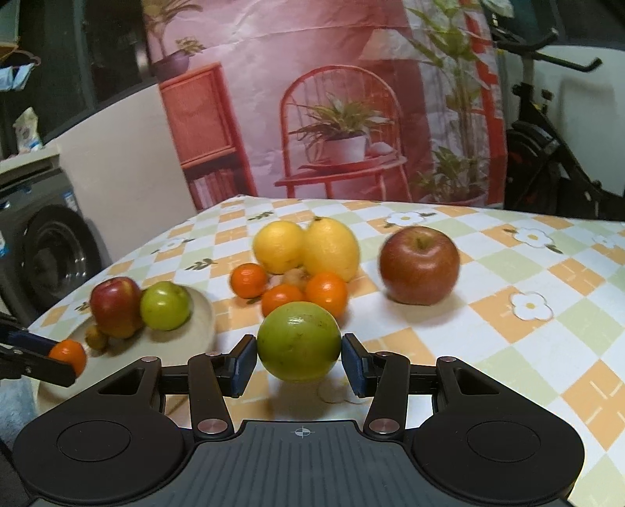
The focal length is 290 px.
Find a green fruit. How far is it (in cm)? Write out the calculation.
Pixel: (299, 341)
Opposite edges: (299, 300), (299, 382)
Apparent size = 382 − 300 = 82 px
Physical size ≈ 4.0 cm
Depth = focal length × physical size ÷ apparent size = 290 × 4.0 ÷ 82 = 14.1 cm
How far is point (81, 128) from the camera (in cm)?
90.4
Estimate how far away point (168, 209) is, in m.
1.146
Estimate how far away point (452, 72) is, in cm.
74.8
